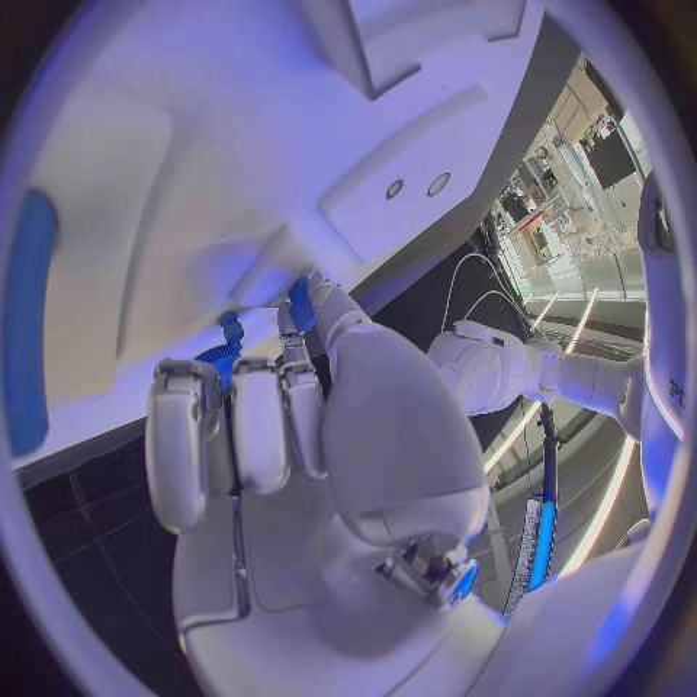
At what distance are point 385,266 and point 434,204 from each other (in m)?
0.107

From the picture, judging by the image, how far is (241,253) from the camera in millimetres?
86

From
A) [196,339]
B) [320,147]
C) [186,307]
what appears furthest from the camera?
[196,339]

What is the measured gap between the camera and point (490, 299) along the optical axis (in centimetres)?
59.2

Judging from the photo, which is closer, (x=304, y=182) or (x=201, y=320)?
(x=304, y=182)

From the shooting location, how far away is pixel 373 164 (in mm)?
82

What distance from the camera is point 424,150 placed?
8.3 centimetres

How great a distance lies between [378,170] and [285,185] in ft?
0.157

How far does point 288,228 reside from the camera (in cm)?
9.2

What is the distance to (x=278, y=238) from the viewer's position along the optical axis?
0.094 metres

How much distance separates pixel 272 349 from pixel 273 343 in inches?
0.45

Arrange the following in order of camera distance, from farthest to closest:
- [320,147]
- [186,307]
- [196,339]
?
1. [196,339]
2. [186,307]
3. [320,147]

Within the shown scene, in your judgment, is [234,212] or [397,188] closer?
[234,212]

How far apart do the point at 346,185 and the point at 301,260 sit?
0.159 feet

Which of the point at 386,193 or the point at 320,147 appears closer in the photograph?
the point at 320,147

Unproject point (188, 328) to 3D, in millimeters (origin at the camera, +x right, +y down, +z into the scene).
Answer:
(-97, -10, 100)

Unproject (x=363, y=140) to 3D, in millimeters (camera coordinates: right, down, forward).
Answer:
(10, -76, 69)

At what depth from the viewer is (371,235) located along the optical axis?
143 millimetres

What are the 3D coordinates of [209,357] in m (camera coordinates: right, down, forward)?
(-0.107, 0.006, 0.137)

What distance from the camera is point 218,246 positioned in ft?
0.237

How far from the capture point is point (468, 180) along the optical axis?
0.474 ft

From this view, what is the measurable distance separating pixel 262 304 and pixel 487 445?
1548 mm

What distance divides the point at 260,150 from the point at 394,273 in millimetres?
296
